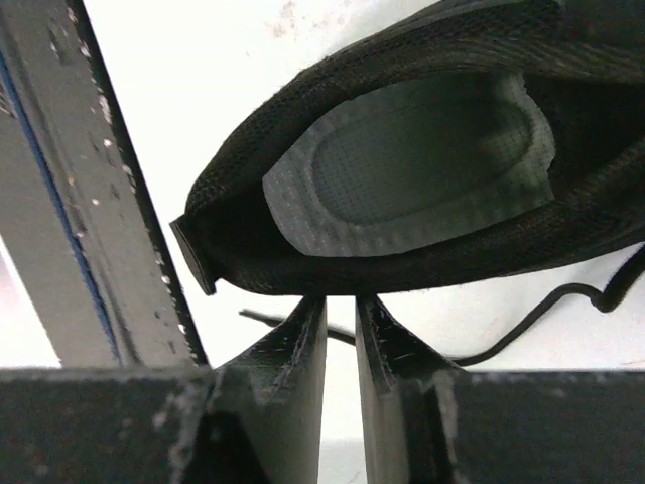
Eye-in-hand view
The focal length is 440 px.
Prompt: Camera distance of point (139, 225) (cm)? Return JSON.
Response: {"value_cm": 25.7}

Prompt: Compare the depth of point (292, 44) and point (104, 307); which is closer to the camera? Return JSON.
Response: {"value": "point (292, 44)"}

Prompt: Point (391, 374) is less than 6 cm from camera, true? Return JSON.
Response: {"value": false}

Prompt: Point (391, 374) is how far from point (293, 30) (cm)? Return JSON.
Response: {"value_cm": 16.7}

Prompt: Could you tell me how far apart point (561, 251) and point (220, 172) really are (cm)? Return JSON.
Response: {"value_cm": 10.0}

